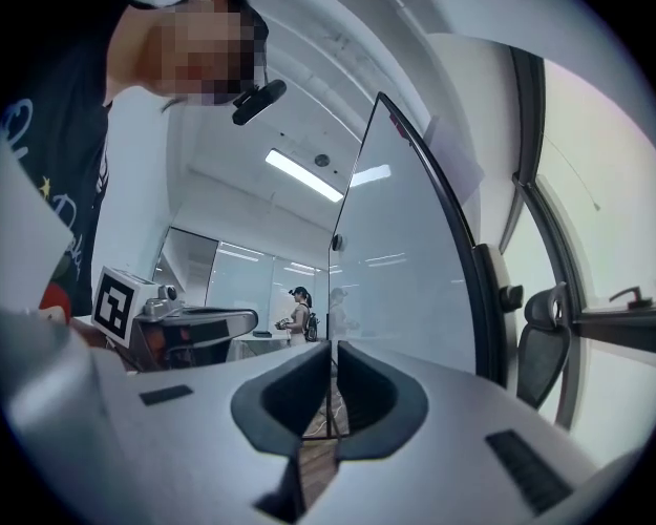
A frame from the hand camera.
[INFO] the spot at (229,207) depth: 2.72 metres.
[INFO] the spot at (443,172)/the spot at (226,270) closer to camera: The spot at (443,172).
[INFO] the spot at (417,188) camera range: 0.25 metres.
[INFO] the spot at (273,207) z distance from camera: 3.30 metres.
